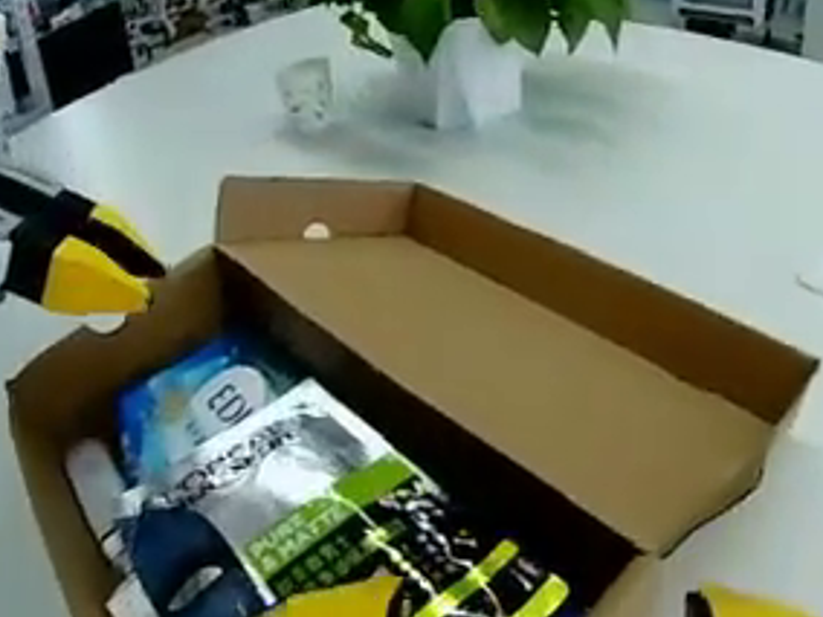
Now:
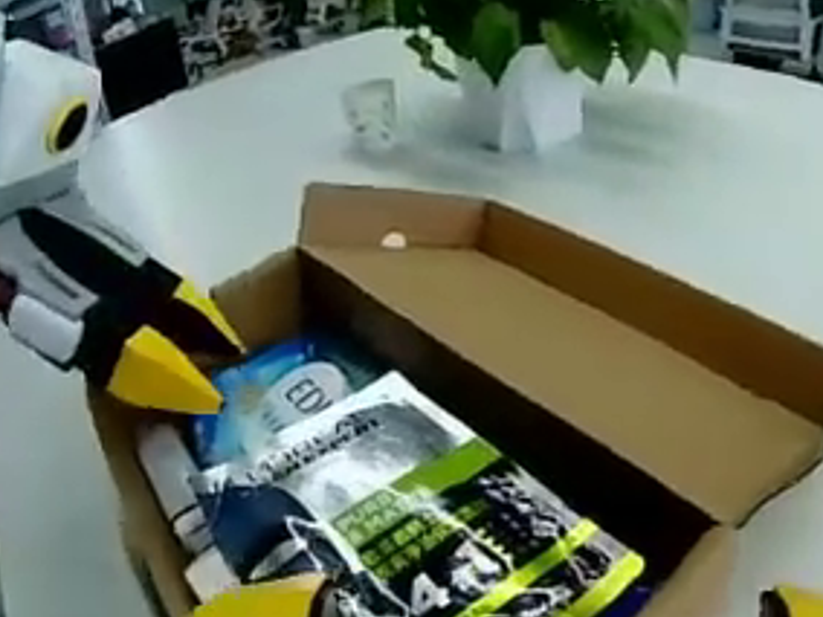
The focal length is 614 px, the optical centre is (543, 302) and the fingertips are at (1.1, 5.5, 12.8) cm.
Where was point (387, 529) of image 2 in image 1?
[300, 554]
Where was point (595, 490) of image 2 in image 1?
[516, 511]
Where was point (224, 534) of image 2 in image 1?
[142, 561]
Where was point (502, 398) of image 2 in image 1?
[417, 411]
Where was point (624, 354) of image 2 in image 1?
[555, 349]
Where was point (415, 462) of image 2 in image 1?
[330, 478]
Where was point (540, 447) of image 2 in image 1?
[457, 463]
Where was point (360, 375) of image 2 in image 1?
[282, 380]
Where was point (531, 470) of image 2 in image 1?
[448, 488]
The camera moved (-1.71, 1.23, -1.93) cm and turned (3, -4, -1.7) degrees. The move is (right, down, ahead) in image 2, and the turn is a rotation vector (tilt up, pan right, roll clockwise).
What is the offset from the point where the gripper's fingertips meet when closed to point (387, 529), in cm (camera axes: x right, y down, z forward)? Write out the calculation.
Same point in image 1: (300, 554)
Lens distortion: too large to triangulate
Depth ~ 21.2 cm
Right of the camera ~ -5.8 cm
Down from the camera ~ 8.5 cm
From the fingertips = (right, down, depth) - fingertips = (-5.8, 8.5, 21.2) - (1.1, 5.5, 12.8) = (-6.9, 3.0, 8.4) cm
If I closed now, would that point be between the fingertips? no
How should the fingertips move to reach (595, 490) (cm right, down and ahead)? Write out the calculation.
Same point in image 1: (516, 511)
Lens distortion: small
With the camera's turn undone = (516, 511) rotated by (-3, 4, 1.7) degrees = (552, 547)
Parallax in y = 547 - 490 = 57 px
Pixels from centre = 547 - 302 = 245 px
Depth = (focal length * move down - pixels from centre * move ahead) / parallax = (614 * 1.23 - 245 * (-1.93)) / 57 = (755.22 - (-472.85)) / 57 = 1228.07 / 57 = 21.5 cm
Right of the camera ~ 1.9 cm
Down from the camera ~ 6.9 cm
From the fingertips = (right, down, depth) - fingertips = (1.9, 6.9, 21.5) - (1.1, 5.5, 12.8) = (0.8, 1.4, 8.7) cm
If I closed now, would that point be between the fingertips? no
